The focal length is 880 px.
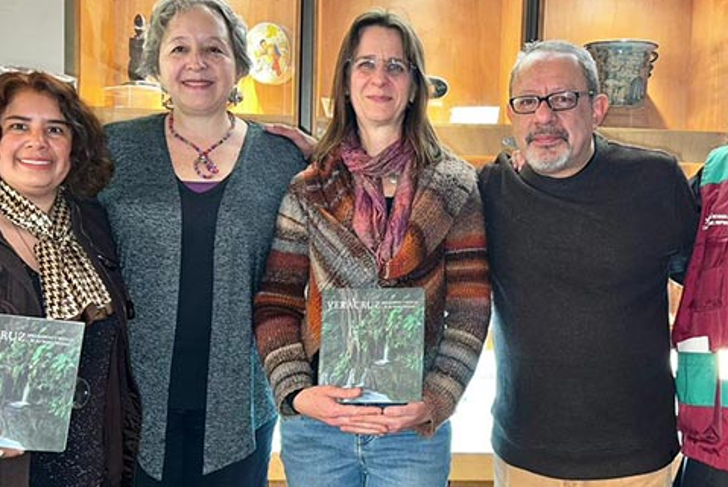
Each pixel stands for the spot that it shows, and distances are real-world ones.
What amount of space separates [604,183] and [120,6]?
176 cm

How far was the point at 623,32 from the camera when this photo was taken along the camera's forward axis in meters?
3.02

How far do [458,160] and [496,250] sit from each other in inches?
7.8

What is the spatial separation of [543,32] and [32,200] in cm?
169

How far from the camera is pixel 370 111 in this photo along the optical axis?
170 cm

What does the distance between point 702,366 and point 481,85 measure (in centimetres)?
159

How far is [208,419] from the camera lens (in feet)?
5.73

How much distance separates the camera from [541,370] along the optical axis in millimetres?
1731

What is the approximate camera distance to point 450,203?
5.60ft

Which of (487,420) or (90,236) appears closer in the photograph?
(90,236)

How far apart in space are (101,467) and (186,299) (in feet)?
1.15

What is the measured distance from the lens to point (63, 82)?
166 centimetres

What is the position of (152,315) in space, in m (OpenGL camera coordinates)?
(-0.41, -0.14, -1.74)

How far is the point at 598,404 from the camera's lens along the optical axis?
1.70 m

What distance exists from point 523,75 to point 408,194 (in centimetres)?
36

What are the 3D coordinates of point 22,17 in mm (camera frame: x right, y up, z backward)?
(-1204, 795, -3238)

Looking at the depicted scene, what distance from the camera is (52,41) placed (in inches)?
128

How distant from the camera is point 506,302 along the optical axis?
5.84 ft

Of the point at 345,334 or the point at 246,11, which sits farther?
the point at 246,11

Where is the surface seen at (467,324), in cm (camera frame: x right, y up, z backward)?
(20, -16, -168)

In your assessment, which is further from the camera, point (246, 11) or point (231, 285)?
point (246, 11)
